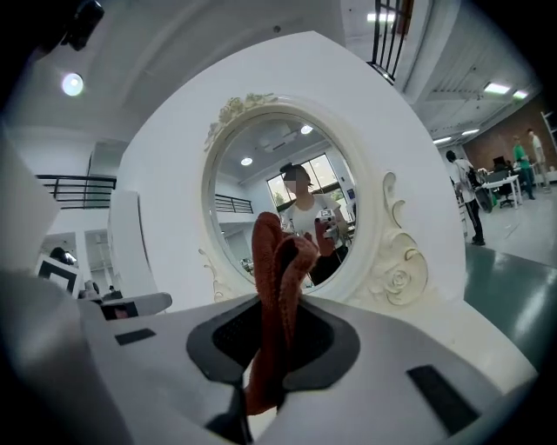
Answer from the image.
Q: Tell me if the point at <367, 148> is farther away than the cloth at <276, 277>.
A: yes
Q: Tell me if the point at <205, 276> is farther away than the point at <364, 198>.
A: yes
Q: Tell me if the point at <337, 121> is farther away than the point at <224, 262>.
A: no
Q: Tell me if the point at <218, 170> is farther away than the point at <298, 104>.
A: yes
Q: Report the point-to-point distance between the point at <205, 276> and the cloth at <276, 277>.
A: 46.2 centimetres
